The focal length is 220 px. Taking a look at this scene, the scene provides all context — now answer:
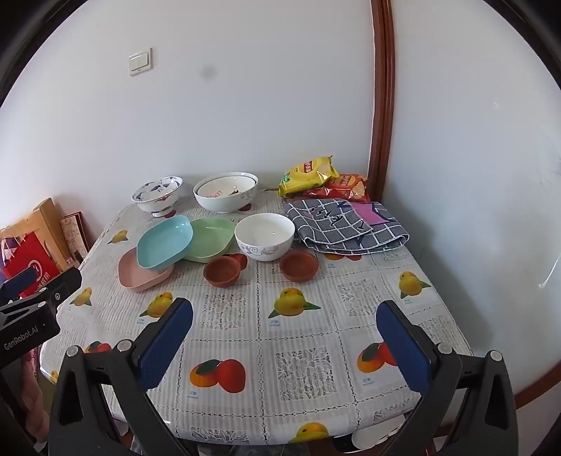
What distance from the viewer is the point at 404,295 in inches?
14.13

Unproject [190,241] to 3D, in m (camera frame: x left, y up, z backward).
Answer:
(0.186, -0.005, -0.398)

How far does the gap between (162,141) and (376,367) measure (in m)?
0.834

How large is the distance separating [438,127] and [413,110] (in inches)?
4.74

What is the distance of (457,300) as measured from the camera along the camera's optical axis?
40.9 centimetres

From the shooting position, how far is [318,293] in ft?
1.241

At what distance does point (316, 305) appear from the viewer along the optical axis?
0.355m

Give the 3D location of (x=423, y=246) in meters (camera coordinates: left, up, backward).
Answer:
(-0.417, -0.021, -0.554)

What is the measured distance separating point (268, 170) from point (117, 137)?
59.4 centimetres

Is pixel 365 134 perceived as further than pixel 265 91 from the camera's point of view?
Yes

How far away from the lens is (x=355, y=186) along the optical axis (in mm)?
581

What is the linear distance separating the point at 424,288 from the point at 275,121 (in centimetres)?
63.2

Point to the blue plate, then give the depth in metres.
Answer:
(165, 242), 0.442 metres

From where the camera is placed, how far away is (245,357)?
0.918ft

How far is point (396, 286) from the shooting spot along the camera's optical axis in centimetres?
37.9

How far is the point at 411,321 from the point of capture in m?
0.310

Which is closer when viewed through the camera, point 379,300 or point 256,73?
point 379,300

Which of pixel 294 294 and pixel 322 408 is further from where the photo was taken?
pixel 294 294
